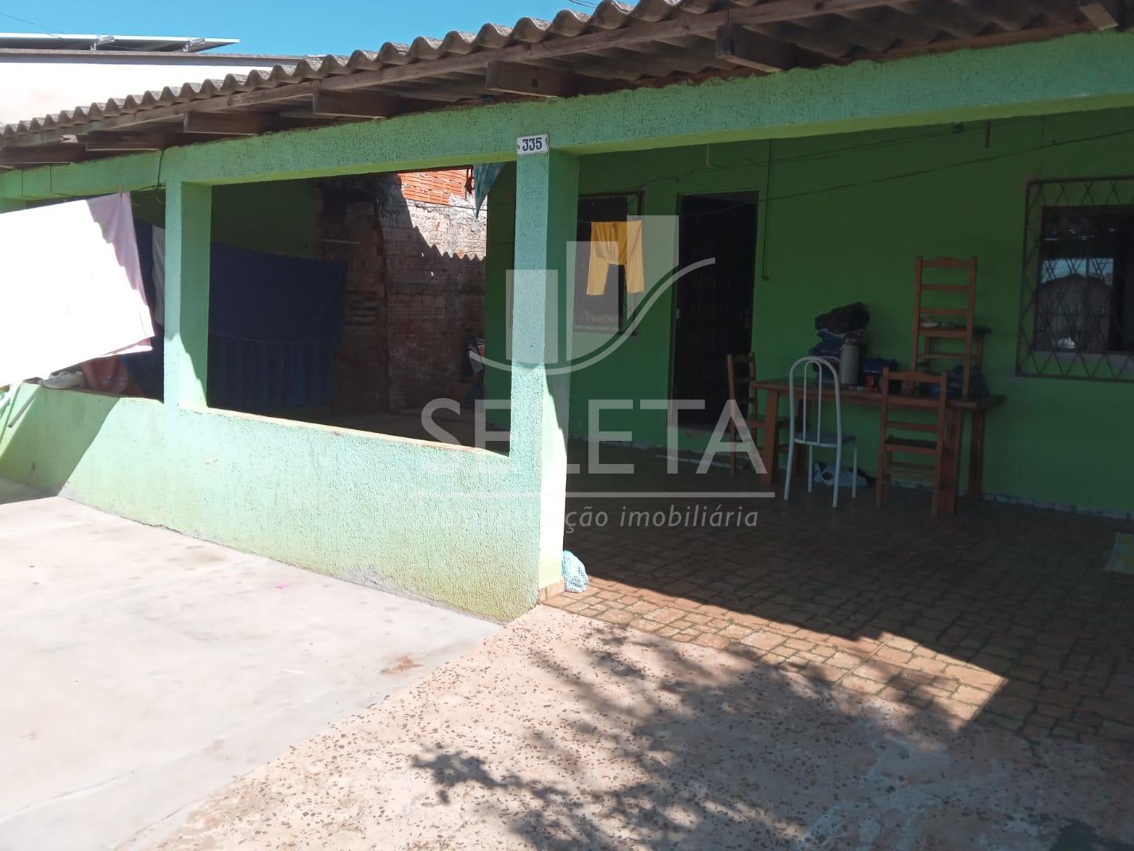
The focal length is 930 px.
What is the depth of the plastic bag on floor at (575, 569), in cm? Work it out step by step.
Edge pixels: (570, 550), (570, 592)
True size ≈ 20.6 cm
Size in pixels = 592 - 550 = 42 px
Depth = focal length · true size / size in pixels = 930 · 20.6 / 42 = 456.1 cm
